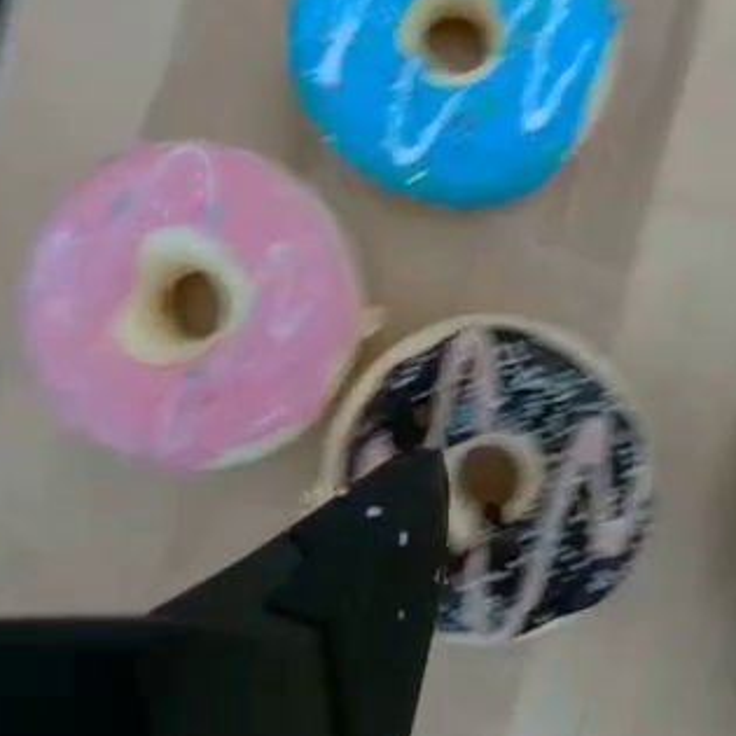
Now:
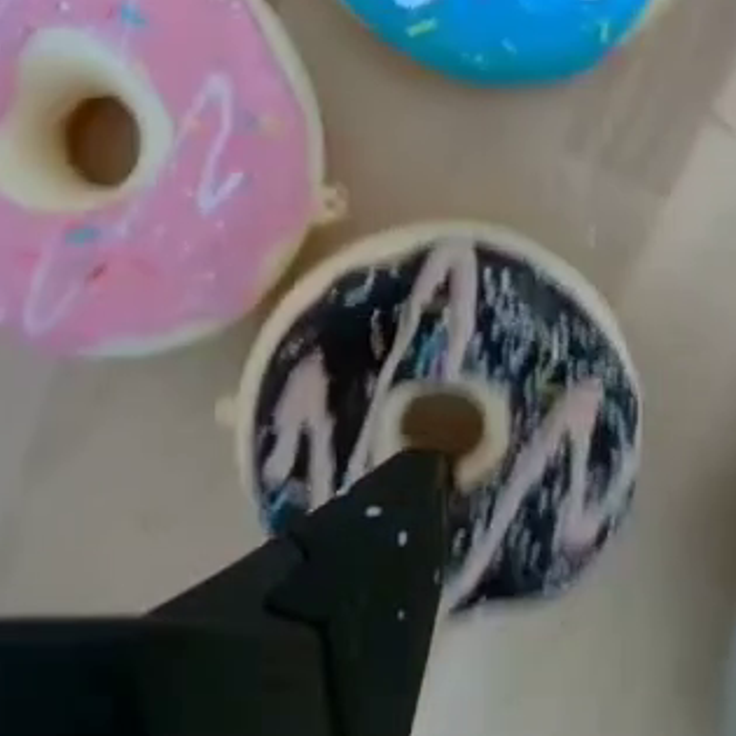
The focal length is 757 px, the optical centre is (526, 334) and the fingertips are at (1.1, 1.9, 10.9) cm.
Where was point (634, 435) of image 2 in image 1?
[645, 458]
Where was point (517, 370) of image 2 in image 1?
[537, 420]
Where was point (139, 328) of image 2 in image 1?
[241, 437]
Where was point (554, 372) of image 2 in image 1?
[567, 417]
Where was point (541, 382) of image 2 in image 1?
[558, 426]
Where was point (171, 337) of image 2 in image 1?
[267, 440]
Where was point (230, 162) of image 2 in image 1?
[294, 302]
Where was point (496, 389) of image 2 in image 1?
[522, 438]
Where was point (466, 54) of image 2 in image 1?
[452, 189]
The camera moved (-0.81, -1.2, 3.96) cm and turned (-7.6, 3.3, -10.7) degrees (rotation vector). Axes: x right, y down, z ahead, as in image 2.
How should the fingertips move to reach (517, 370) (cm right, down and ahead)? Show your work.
Same point in image 1: (537, 420)
Lens distortion: small
Without the rotation = (537, 420) rotated by (7.6, -3.3, 10.7) degrees = (487, 316)
Shift in y = 316 - 370 = -54 px
Pixels from centre = 316 - 334 = -18 px
Depth = (focal length × move down - pixels from centre × move ahead) / shift = (757 × (-1.2) - (-18) × 3.96) / (-54) = (-908.4 - (-71.28)) / (-54) = -837.12 / (-54) = 15.5 cm
Right of the camera = (x - centre x) × depth / focal length = (517 - 526) × 15.5 / 757 = -0.2 cm
Down from the camera = (y - centre y) × depth / focal length = (370 - 334) × 15.5 / 757 = 0.7 cm
From the fingertips = (right, down, depth) - fingertips = (-0.2, 0.7, 15.5) - (1.1, 1.9, 10.9) = (-1.3, -1.2, 4.6) cm
If I closed now, would that point be between the fingertips? no
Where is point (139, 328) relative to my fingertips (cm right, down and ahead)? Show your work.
Same point in image 1: (241, 437)
Lens distortion: small
Without the rotation = (241, 437) rotated by (7.6, -3.3, 10.7) degrees = (187, 278)
Shift in y = 278 - 328 = -50 px
Pixels from centre = 278 - 334 = -56 px
Depth = (focal length × move down - pixels from centre × move ahead) / shift = (757 × (-1.2) - (-56) × 3.96) / (-50) = (-908.4 - (-221.76)) / (-50) = -686.64 / (-50) = 13.7 cm
Right of the camera = (x - centre x) × depth / focal length = (139 - 526) × 13.7 / 757 = -7.0 cm
Down from the camera = (y - centre y) × depth / focal length = (328 - 334) × 13.7 / 757 = -0.1 cm
From the fingertips = (right, down, depth) - fingertips = (-7.0, -0.1, 13.7) - (1.1, 1.9, 10.9) = (-8.1, -2.0, 2.8) cm
If I closed now, would that point be between the fingertips? no
